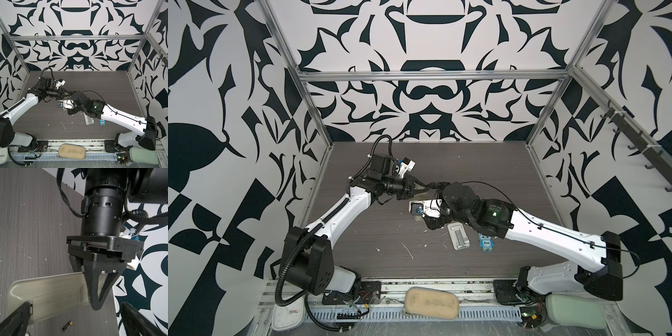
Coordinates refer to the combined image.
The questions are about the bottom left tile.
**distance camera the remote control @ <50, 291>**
10.7 cm.

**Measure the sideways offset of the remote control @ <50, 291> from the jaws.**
2.9 cm to the left.

